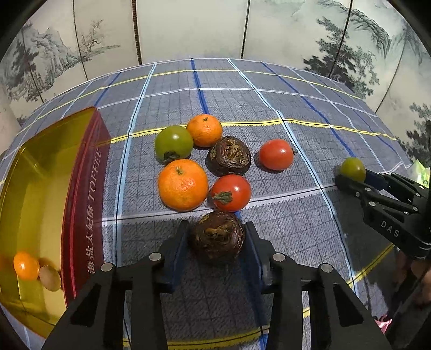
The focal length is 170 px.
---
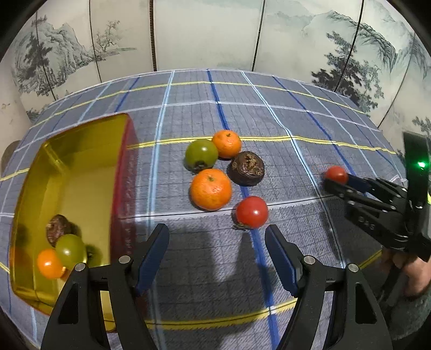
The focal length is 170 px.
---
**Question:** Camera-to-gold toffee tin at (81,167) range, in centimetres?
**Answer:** roughly 18.2 cm

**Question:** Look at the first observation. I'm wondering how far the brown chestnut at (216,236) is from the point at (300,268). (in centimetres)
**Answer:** roughly 5.3 cm

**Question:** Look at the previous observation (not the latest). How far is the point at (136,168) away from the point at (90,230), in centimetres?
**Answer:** roughly 7.9 cm

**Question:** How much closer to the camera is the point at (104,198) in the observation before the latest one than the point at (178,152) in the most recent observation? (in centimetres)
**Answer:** 7.4 cm

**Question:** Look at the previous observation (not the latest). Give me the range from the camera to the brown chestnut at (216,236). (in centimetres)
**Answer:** roughly 9.9 cm

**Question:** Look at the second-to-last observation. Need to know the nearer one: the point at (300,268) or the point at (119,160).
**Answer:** the point at (300,268)

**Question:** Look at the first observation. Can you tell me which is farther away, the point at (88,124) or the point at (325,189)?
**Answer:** the point at (325,189)

